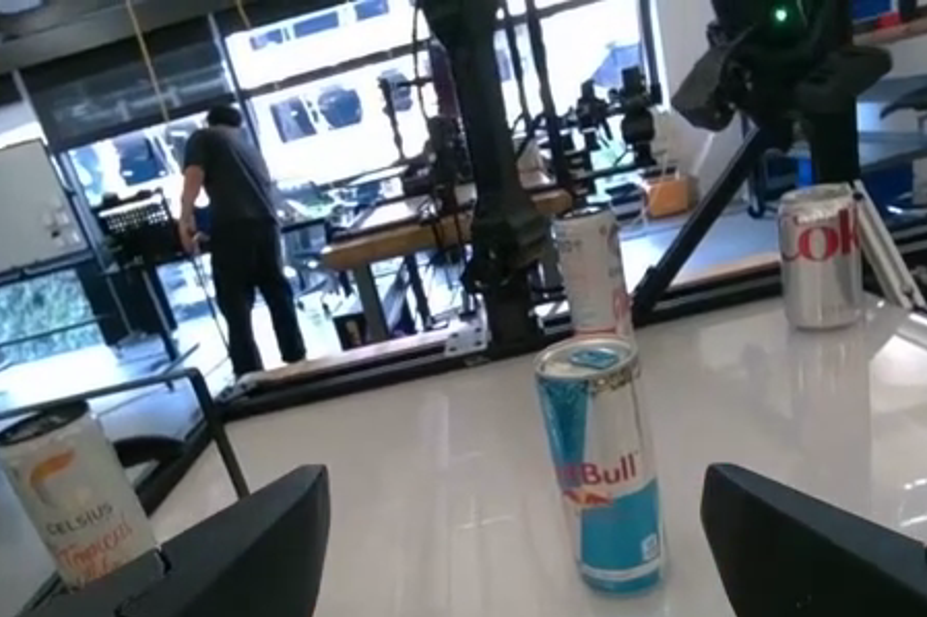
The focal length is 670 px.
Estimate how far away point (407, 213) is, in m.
2.160
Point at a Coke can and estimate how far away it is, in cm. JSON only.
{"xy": [816, 209], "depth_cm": 59.3}
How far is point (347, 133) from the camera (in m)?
3.820
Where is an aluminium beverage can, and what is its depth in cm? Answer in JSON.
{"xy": [587, 368], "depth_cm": 32.7}
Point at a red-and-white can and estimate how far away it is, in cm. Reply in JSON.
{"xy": [587, 246], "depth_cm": 61.0}
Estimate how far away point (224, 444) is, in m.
0.335
